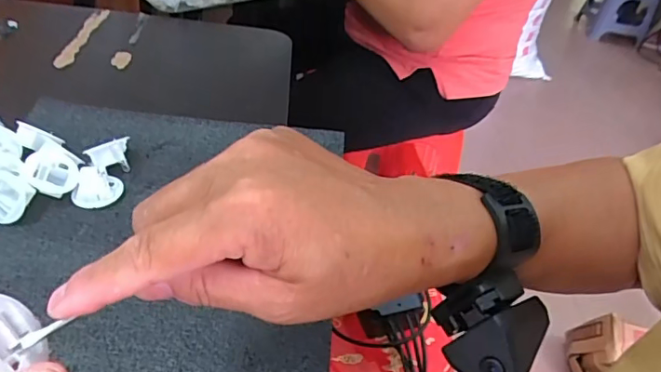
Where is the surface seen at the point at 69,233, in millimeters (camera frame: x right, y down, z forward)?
(-167, 31, 334)

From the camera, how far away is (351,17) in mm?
985

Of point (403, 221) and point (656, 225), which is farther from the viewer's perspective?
point (656, 225)

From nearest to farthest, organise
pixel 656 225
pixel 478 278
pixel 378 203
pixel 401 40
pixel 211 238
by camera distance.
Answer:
pixel 211 238
pixel 378 203
pixel 478 278
pixel 656 225
pixel 401 40

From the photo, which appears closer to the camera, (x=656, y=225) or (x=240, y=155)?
(x=240, y=155)

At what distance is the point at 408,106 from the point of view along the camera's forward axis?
915 mm

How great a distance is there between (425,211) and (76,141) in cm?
30.0

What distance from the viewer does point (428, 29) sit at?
0.830 metres

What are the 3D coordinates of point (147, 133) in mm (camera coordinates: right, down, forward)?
(-144, -42, 414)

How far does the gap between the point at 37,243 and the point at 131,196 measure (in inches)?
2.61

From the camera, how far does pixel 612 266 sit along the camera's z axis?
0.312 meters

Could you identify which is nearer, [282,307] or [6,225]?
[282,307]

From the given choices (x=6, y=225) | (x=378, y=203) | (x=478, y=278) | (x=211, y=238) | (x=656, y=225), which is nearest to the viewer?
(x=211, y=238)

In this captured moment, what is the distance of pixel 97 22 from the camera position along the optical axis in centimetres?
57.5

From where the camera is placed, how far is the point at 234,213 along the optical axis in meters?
0.179

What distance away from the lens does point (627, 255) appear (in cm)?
30.9

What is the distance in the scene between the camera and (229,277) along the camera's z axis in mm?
199

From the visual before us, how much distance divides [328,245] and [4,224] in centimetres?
24.9

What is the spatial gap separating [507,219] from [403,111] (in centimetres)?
70.0

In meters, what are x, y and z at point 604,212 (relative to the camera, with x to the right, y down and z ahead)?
(0.154, 0.015, 0.295)

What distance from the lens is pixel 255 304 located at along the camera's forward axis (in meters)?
0.199

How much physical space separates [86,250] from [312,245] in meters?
0.203

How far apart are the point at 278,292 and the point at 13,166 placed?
246 mm
